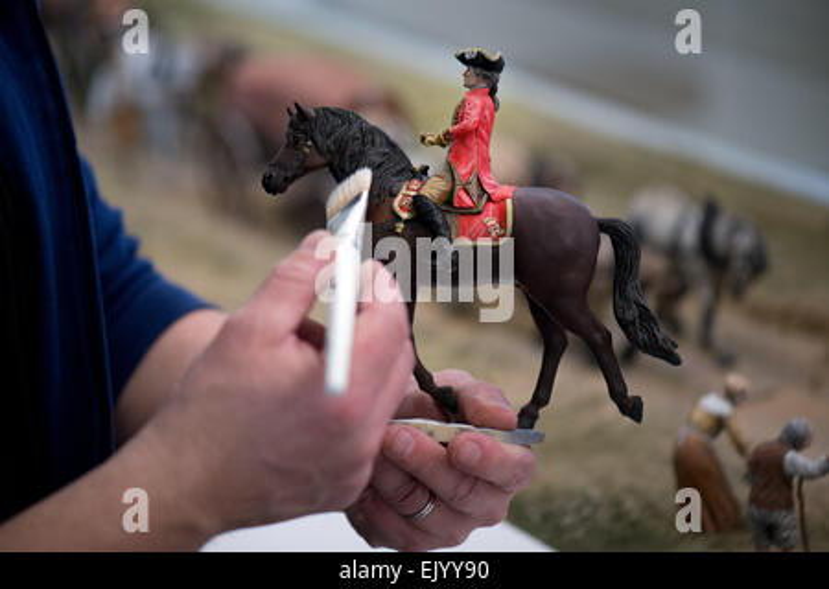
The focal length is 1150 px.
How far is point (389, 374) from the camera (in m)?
0.405
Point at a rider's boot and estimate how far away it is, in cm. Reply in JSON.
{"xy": [437, 230], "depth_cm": 45.2}
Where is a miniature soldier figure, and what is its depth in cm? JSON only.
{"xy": [465, 146], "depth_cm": 45.4}
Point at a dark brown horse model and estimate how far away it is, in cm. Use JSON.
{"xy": [535, 253], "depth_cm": 45.7}
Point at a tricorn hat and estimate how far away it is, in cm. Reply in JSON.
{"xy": [481, 59], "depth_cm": 44.6}
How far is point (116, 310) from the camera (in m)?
0.580
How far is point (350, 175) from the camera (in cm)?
45.7
